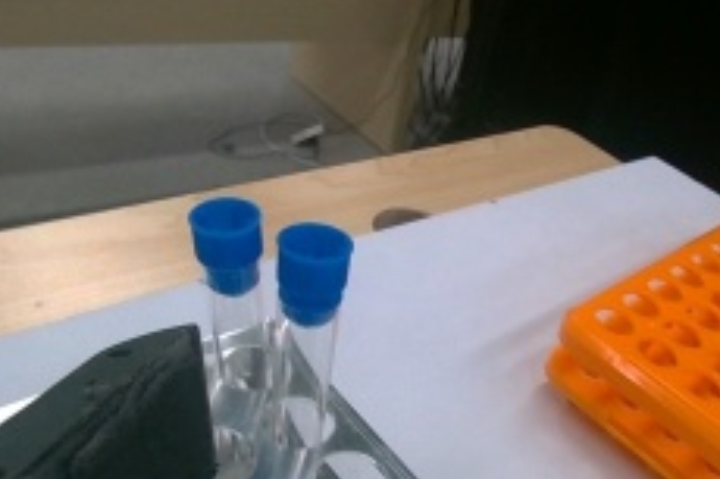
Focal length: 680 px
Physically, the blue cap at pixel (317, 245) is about 2 cm in length.
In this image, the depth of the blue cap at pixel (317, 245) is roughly 15 cm.
